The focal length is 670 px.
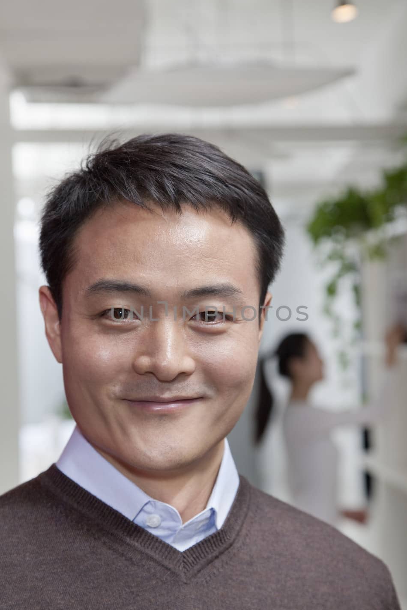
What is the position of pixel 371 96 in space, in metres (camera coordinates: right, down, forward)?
(1.19, -1.48, 4.71)

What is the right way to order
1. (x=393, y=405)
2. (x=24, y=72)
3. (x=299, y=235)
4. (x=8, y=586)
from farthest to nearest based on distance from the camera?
(x=299, y=235) → (x=393, y=405) → (x=24, y=72) → (x=8, y=586)

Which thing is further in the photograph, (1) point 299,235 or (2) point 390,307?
(1) point 299,235

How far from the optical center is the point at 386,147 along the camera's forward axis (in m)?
3.69

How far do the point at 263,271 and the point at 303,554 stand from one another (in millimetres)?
417

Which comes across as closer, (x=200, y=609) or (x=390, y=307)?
(x=200, y=609)

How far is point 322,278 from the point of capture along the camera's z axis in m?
7.05

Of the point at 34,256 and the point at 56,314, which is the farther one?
the point at 34,256

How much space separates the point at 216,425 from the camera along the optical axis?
0.81 metres

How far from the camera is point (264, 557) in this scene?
36.4 inches

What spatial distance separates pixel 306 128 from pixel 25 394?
10.8ft

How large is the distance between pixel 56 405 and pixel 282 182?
9.92 ft

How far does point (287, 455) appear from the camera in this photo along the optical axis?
3.30 m

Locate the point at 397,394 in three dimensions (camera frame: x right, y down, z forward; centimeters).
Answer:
(94, 43, 321)

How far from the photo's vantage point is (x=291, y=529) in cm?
99

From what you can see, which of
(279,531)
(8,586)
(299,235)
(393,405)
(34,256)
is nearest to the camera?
(8,586)

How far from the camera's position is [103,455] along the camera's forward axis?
0.88 m

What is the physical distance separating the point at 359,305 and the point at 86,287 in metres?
3.27

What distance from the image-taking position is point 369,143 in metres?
3.66

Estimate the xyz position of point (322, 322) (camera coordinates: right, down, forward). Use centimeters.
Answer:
(126, 19, 703)

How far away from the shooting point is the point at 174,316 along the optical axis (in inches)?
30.3

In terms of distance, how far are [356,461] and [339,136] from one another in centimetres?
400

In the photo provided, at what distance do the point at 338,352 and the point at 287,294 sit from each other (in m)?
2.99
